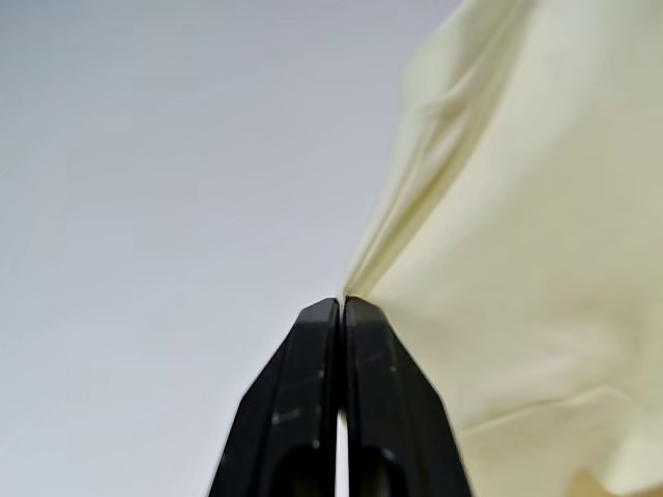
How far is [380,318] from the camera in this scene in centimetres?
7.9

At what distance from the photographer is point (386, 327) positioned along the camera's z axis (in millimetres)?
75

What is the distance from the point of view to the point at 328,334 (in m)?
0.072

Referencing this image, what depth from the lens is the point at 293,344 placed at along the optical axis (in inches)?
2.76
